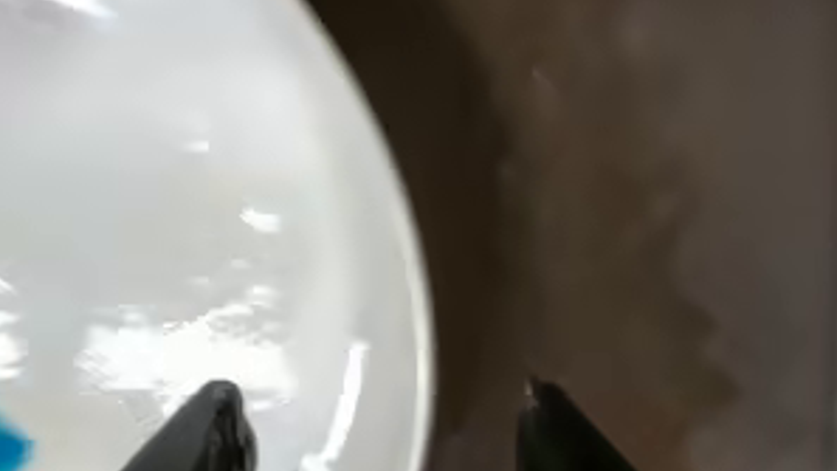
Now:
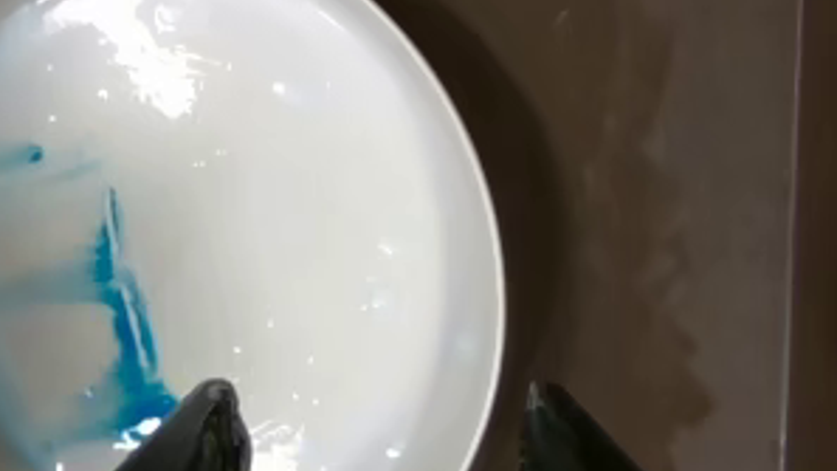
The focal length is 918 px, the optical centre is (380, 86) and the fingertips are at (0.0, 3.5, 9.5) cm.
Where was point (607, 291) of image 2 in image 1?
[579, 255]
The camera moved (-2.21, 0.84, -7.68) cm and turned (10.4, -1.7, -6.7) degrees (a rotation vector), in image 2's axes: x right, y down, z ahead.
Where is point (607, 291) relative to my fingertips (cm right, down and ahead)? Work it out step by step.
In image 1: (579, 255)
Lens distortion: small
Corrected for the turn = (579, 255) rotated by (-10.4, 1.7, 6.7) degrees = (587, 462)
Parallax in y = 462 - 291 = 171 px
Pixels from centre = 462 - 86 = 376 px
Depth = (focal length * move down - pixels from centre * move ahead) / parallax = (918 * 0.84 - 376 * (-7.68)) / 171 = (771.12 - (-2887.68)) / 171 = 3658.8 / 171 = 21.4 cm
Right of the camera = (x - centre x) * depth / focal length = (607 - 380) * 21.4 / 918 = 5.3 cm
Down from the camera = (y - centre y) * depth / focal length = (291 - 86) * 21.4 / 918 = 4.8 cm
From the fingertips = (right, down, depth) - fingertips = (5.3, 4.8, 21.4) - (0.0, 3.5, 9.5) = (5.3, 1.3, 11.9) cm
Would closing now pinch that exact spot? no
